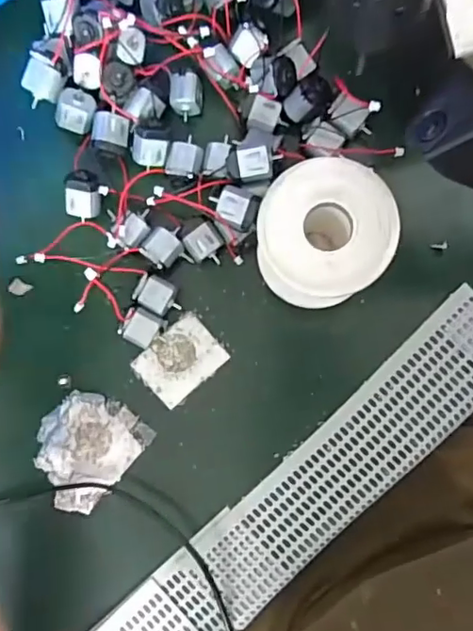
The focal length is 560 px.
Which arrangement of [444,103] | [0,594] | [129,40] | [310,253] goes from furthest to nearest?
1. [0,594]
2. [129,40]
3. [310,253]
4. [444,103]

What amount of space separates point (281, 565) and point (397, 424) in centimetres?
10.2

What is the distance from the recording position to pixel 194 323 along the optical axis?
319 millimetres

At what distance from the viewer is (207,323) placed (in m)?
0.321

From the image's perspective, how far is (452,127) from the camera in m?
0.176

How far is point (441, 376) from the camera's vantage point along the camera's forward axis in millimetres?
310

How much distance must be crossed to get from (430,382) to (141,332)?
163mm

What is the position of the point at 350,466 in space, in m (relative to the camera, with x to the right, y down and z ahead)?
(0.064, 0.085, 0.309)

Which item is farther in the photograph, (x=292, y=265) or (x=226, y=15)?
(x=226, y=15)

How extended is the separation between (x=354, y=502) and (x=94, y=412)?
0.508 ft

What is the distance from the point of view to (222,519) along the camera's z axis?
12.27 inches

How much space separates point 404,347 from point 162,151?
173 millimetres

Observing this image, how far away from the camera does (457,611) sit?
7.91 inches

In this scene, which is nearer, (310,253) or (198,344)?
(310,253)

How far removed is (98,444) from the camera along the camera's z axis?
315mm

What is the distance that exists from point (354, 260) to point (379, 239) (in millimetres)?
15

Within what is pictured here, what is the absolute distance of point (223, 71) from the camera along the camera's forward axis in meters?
0.308

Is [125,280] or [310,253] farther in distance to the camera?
[125,280]

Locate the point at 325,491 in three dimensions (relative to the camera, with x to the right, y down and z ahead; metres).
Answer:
(0.050, 0.099, 0.310)

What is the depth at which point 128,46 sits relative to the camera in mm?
302

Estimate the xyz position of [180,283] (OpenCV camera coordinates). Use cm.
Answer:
(-3.2, -1.8, 32.4)

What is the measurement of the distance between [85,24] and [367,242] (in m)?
0.186

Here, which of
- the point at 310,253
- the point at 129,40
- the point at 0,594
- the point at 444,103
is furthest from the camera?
the point at 0,594
